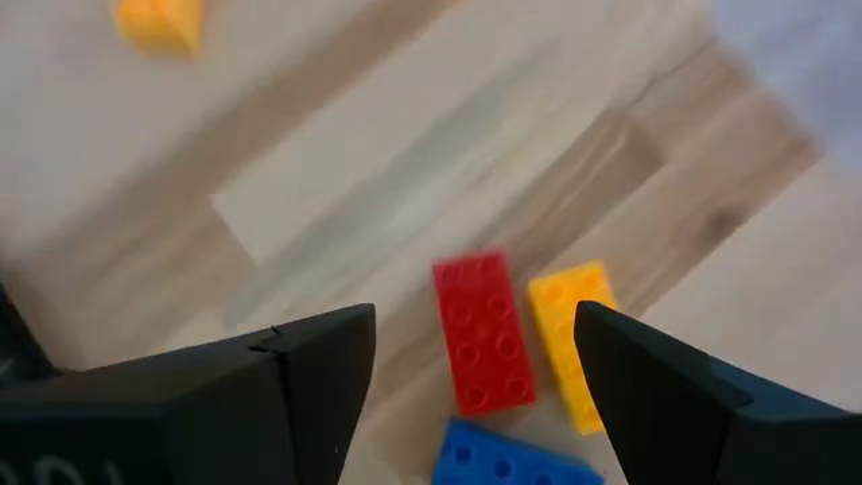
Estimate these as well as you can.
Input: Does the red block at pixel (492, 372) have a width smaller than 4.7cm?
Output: Yes.
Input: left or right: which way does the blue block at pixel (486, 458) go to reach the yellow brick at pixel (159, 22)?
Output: left
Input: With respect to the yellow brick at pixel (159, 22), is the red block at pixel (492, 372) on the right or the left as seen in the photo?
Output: right
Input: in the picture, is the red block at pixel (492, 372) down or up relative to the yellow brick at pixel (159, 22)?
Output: down
